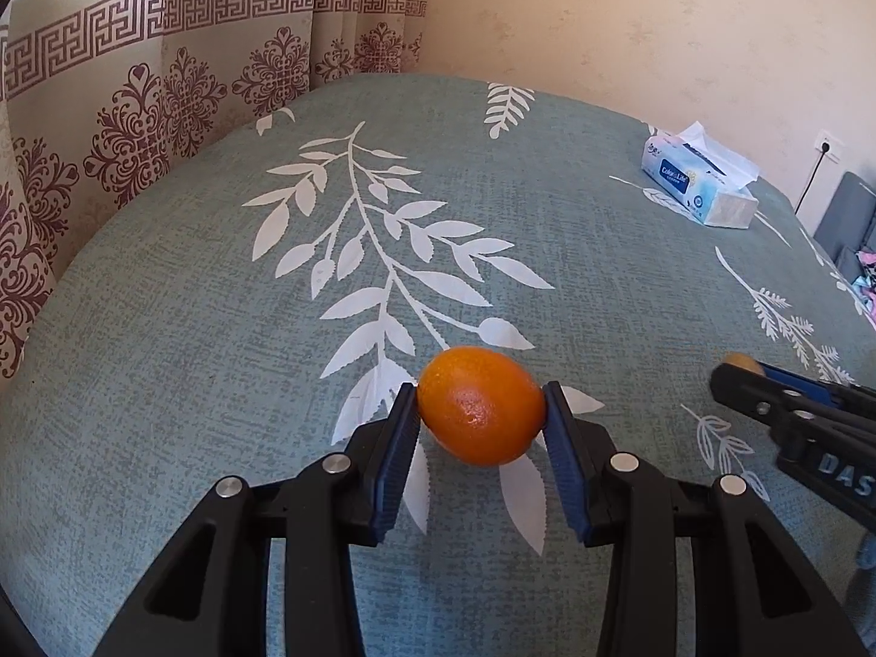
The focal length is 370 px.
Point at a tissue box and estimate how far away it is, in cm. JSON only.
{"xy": [687, 175], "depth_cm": 33.1}
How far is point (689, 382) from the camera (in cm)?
18.2
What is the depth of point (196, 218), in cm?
19.1
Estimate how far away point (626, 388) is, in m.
0.173
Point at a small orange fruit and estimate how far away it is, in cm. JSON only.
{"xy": [478, 401], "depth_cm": 10.4}
